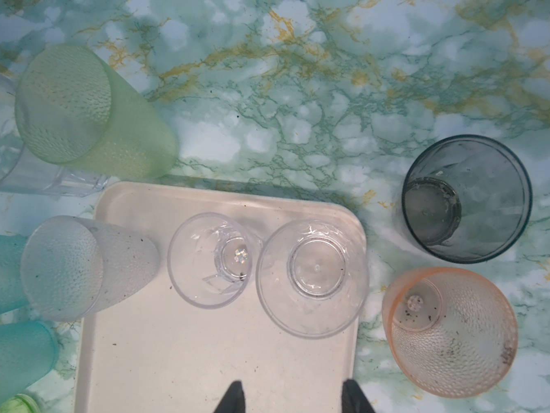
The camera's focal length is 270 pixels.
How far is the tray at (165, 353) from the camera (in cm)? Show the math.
Actual span ≈ 27.3 cm
Opposite edges: (82, 334), (353, 363)
Span in the image = √((353 − 82)² + (363 − 334)²) = 273 px
Distance = focal length × actual span ÷ span in the image = 270 × 27.3 ÷ 273 = 27.0 cm
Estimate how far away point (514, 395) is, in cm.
23.2
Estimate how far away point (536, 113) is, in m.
0.233
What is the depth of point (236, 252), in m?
0.264
